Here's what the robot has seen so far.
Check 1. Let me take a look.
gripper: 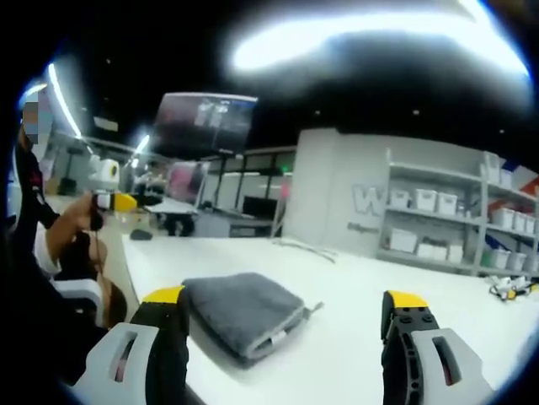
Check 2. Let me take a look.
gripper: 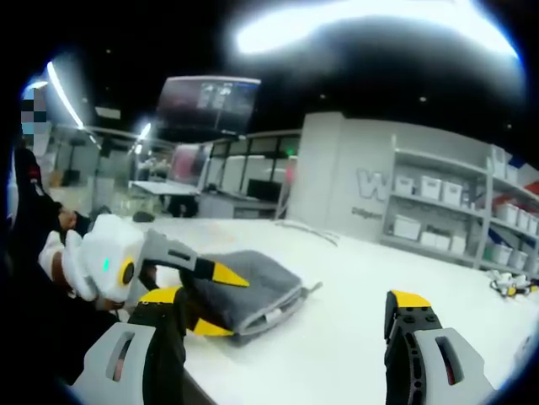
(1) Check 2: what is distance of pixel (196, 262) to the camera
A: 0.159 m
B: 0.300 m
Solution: A: 0.159 m
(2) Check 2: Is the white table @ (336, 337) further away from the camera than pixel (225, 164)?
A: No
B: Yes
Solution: A: No
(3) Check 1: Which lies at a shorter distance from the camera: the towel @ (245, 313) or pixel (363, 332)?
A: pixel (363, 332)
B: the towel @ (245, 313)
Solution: B: the towel @ (245, 313)
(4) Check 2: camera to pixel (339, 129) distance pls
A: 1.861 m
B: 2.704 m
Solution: B: 2.704 m
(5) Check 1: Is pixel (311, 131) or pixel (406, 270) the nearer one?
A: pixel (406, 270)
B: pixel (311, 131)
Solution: A: pixel (406, 270)
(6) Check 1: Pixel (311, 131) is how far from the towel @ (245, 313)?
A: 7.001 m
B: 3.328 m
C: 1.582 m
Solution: B: 3.328 m
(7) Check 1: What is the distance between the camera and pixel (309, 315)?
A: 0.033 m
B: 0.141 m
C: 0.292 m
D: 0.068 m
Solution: C: 0.292 m
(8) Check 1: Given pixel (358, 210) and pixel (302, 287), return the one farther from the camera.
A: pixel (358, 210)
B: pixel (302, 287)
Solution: A: pixel (358, 210)
